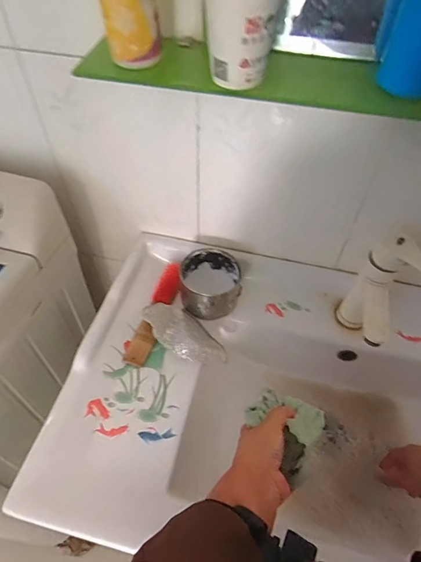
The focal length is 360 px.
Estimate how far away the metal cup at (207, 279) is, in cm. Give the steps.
Edge pixels: (210, 248), (210, 320)
Actual size ≈ 12.5 cm
Apparent size = 320 - 248 = 72 px
Depth = focal length × actual size / apparent size = 360 × 12.5 / 72 = 62.5 cm
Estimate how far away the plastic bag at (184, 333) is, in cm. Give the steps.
Edge pixels: (143, 308), (225, 361)
Actual size ≈ 15.4 cm
Apparent size = √((225 - 143)² + (361 - 308)²) = 98 px
Depth = focal length × actual size / apparent size = 360 × 15.4 / 98 = 56.6 cm
